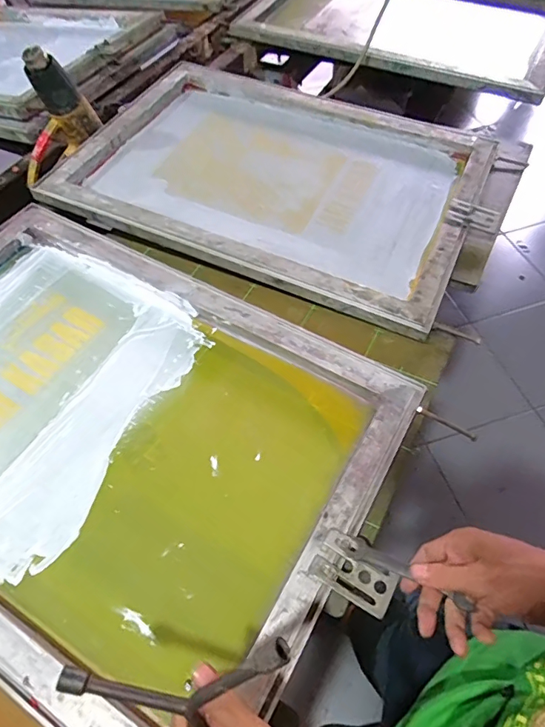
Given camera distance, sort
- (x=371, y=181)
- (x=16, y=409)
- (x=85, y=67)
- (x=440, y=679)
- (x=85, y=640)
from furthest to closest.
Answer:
(x=85, y=67) → (x=371, y=181) → (x=16, y=409) → (x=440, y=679) → (x=85, y=640)

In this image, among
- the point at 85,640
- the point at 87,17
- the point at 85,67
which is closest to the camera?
the point at 85,640

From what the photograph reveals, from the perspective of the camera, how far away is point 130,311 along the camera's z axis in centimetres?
69.5

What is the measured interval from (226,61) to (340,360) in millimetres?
1075

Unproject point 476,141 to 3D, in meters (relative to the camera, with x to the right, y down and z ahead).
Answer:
(0.394, -0.430, 0.893)

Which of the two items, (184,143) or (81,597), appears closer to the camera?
(81,597)

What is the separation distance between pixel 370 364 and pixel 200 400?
0.23m

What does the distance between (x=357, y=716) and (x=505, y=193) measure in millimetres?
1268

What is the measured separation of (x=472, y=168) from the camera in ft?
2.81

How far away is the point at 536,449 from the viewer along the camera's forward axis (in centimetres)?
154.5

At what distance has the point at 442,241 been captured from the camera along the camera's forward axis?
2.374 feet

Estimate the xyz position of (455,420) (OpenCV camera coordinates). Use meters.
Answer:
(0.650, 0.201, 1.638)

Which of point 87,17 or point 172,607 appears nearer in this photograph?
point 172,607

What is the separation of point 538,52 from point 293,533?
4.711ft

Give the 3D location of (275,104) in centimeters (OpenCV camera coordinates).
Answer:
(0.7, -56.1, 100.1)

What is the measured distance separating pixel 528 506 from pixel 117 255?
1.40 metres

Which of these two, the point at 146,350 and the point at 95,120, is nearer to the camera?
the point at 146,350

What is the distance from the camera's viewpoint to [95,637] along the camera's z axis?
0.46 meters

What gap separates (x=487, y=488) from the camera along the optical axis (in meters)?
1.45

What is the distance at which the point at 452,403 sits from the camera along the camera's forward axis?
1626 mm

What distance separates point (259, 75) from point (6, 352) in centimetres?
117.4

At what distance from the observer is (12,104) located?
0.97m

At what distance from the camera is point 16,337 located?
669 mm
